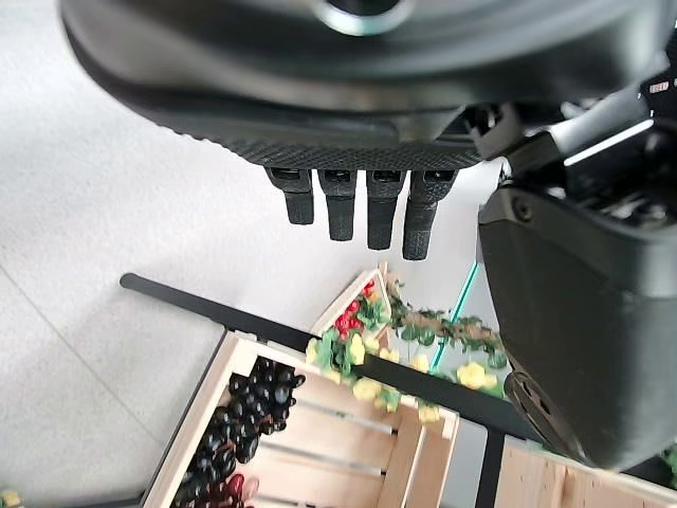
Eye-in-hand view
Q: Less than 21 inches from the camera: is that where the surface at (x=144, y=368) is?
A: no
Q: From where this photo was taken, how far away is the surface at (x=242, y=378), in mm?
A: 408 millimeters
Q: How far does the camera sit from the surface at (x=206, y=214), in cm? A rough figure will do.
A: 74 centimeters
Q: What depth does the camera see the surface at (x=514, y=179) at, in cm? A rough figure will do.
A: 6 centimeters
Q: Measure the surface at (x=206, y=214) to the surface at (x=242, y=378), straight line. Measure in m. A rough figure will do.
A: 0.46 meters
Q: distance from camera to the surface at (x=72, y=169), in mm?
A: 517 millimeters
